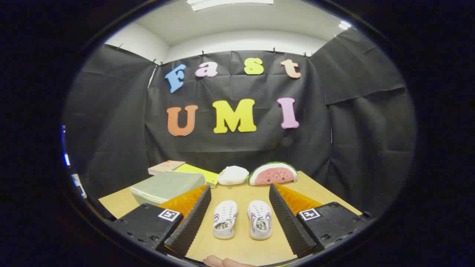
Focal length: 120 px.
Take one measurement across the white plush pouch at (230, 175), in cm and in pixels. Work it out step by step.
Real span ≈ 18.1 cm
Opposite edges: (217, 177), (249, 173)
Span in pixels = √((249 − 217)² + (177 − 173)²) = 32 px
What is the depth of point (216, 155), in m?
0.920
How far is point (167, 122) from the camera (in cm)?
93.3
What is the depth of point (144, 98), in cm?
86.9
